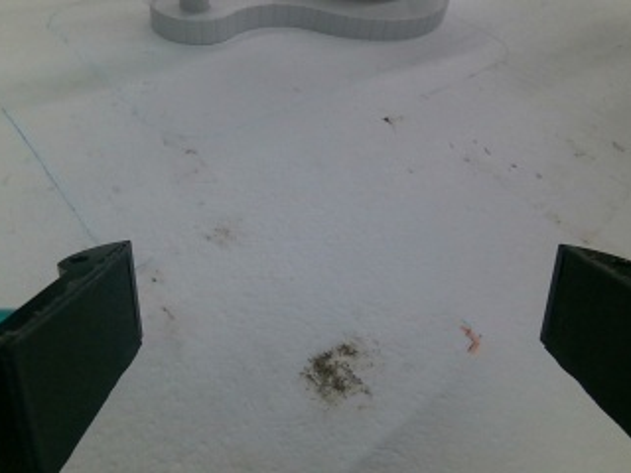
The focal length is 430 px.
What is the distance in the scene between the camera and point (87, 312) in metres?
0.069

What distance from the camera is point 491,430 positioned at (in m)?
0.142

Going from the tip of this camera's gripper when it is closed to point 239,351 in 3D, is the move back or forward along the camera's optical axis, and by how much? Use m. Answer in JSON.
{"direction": "forward", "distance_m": 0.033}

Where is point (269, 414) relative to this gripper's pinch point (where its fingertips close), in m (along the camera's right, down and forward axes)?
(-0.020, 0.050, 0.020)

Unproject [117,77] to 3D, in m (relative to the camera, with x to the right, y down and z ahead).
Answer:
(-0.119, -0.096, 0.251)

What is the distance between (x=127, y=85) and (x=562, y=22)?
44.2 centimetres

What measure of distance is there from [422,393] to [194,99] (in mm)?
199

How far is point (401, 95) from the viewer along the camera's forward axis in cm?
29.3

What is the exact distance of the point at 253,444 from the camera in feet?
0.415

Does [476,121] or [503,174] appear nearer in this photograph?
[503,174]

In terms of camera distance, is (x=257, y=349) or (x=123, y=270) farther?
(x=257, y=349)

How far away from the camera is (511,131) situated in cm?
28.3

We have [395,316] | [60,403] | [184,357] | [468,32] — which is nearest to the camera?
[60,403]

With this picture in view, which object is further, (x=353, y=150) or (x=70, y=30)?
(x=70, y=30)

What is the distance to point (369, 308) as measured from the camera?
16.7cm

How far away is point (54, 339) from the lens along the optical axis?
0.060m

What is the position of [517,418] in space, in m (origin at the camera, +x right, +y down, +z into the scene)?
(0.068, 0.062, 0.146)

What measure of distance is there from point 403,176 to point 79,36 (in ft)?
0.770

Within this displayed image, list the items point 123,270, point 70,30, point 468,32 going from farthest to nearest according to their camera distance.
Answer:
point 468,32, point 70,30, point 123,270

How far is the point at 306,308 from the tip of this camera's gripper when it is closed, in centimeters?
5.4

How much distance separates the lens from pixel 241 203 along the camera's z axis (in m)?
0.195

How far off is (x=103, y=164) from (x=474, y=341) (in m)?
0.180

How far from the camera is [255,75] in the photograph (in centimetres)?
27.8

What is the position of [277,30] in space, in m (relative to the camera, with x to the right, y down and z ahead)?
(-0.030, -0.158, 0.325)

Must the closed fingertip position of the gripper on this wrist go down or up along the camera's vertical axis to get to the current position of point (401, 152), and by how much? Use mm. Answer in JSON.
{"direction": "up", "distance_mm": 54}

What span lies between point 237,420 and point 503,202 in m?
0.174

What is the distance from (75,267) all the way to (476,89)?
31.3 cm
